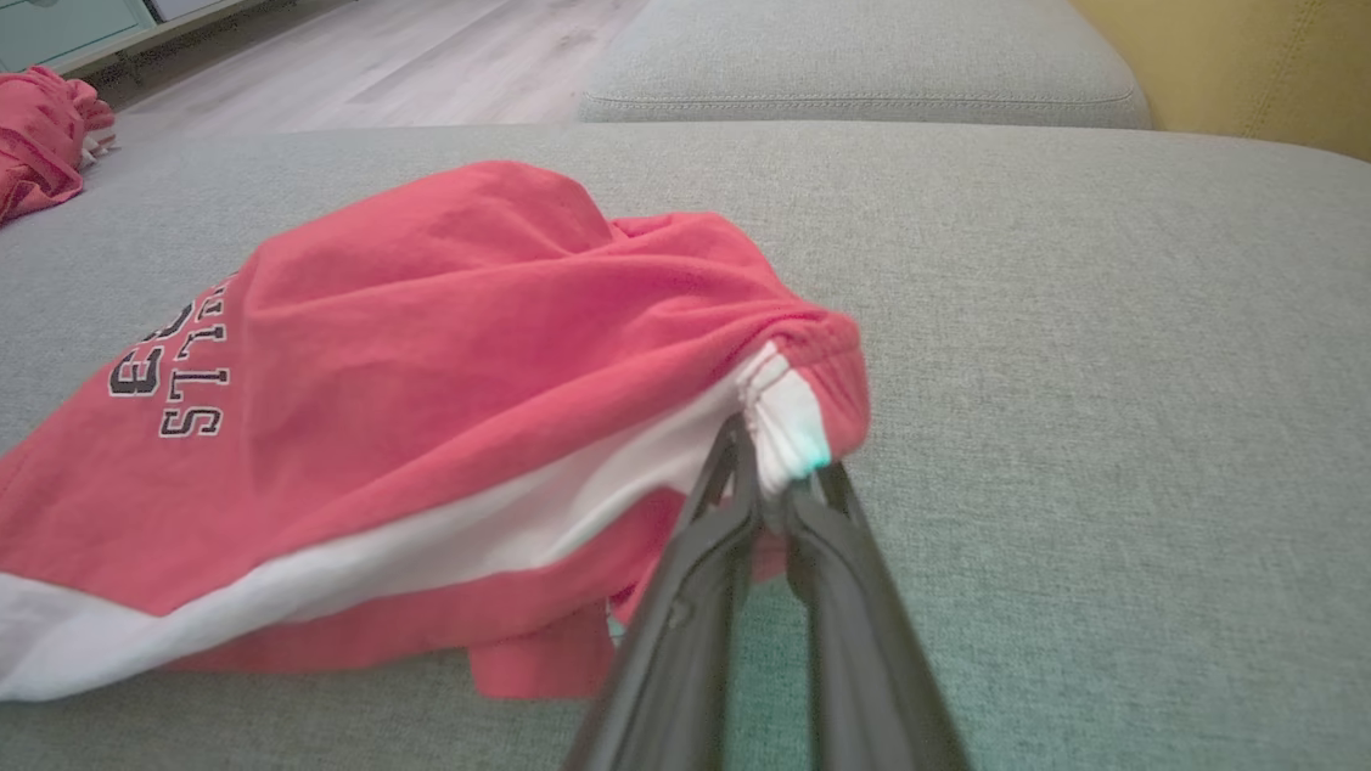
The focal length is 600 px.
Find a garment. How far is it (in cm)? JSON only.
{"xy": [447, 381], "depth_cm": 13.1}
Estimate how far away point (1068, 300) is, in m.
0.233
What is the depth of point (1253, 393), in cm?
20.0
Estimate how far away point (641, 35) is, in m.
0.622
